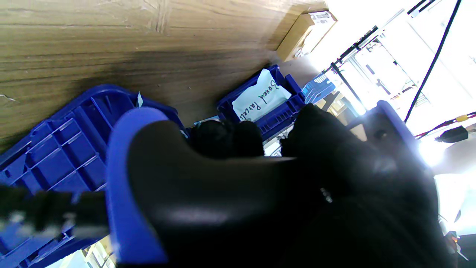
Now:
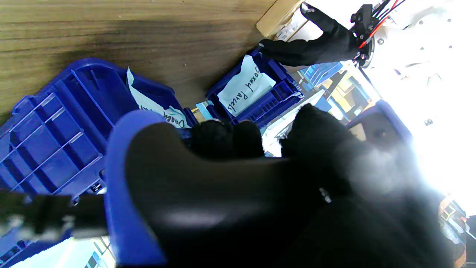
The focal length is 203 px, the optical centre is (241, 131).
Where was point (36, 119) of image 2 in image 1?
[53, 142]
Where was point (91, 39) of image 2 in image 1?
[108, 67]
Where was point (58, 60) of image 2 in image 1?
[76, 85]
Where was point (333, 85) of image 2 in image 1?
[326, 105]
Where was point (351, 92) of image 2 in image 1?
[344, 112]
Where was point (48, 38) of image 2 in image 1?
[70, 67]
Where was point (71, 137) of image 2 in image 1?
[86, 160]
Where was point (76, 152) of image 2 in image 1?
[89, 174]
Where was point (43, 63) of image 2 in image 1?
[61, 88]
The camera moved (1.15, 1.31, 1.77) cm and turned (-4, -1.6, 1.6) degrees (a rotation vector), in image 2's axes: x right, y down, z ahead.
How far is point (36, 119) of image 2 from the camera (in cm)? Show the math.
In image 1: (53, 142)
Lens distortion: small
Corrected for the turn = (53, 142) rotated by (4, 1.6, -1.6) degrees = (64, 133)
Parallax in x = 64 - 36 = 28 px
Pixels from centre = 64 - 241 = -177 px
Depth = (focal length * move right - pixels from centre * move ahead) / parallax = (203 * 1.15 - (-177) * 1.77) / 28 = (233.45 - (-313.29)) / 28 = 546.74 / 28 = 19.5 cm
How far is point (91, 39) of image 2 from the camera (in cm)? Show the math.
In image 1: (108, 67)
Lens distortion: small
Corrected for the turn = (108, 67) rotated by (4, 1.6, -1.6) degrees = (111, 56)
Parallax in x = 111 - 91 = 20 px
Pixels from centre = 111 - 241 = -130 px
Depth = (focal length * move right - pixels from centre * move ahead) / parallax = (203 * 1.15 - (-130) * 1.77) / 20 = (233.45 - (-230.1)) / 20 = 463.55 / 20 = 23.2 cm
